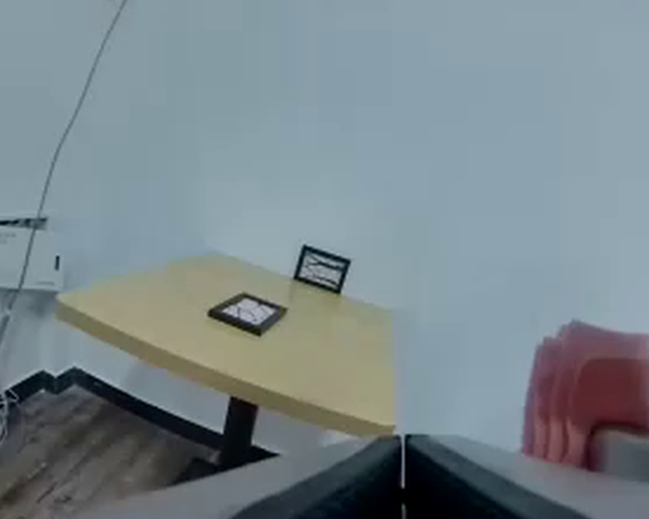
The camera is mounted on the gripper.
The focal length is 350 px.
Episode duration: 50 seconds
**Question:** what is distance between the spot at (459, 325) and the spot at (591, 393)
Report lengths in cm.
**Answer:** 96.7 cm

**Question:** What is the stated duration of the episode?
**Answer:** The stated duration of the episode is 50 seconds.

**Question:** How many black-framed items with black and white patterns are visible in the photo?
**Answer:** Two

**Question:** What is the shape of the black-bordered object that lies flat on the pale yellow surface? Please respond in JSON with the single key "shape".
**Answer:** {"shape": "rectangular"}

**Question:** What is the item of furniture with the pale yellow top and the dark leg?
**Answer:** A table

